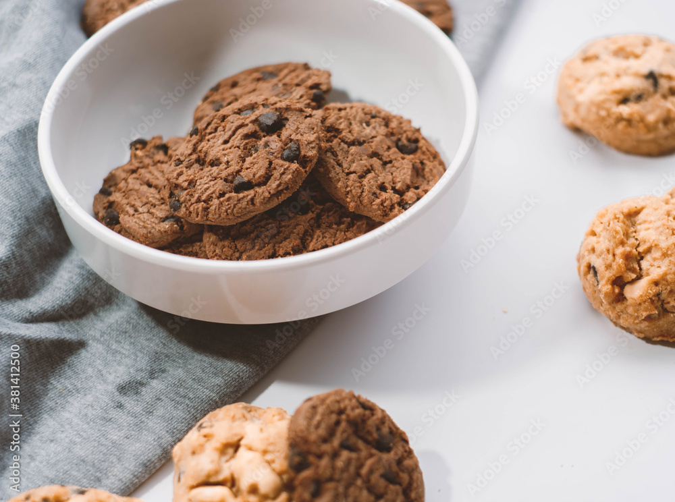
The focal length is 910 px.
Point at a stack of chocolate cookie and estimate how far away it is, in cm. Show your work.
Position in the image: (269, 171)
Opposite edges: (94, 200), (431, 146)
Size in the image = sqrt((431 - 94)^2 + (200 - 146)^2) = 341 px
True size ≈ 11.2 cm
Distance = focal length * true size / size in the image = 910 * 11.2 / 341 = 29.9 cm
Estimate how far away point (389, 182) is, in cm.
29.9
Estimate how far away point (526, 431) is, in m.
0.292
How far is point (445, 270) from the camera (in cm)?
33.1
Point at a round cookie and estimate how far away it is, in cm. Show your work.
Position in the image: (289, 227)
Opposite edges: (206, 246), (379, 223)
Size in the image = sqrt((379 - 206)^2 + (246 - 223)^2) = 175 px
True size ≈ 5.6 cm
Distance = focal length * true size / size in the image = 910 * 5.6 / 175 = 29.1 cm
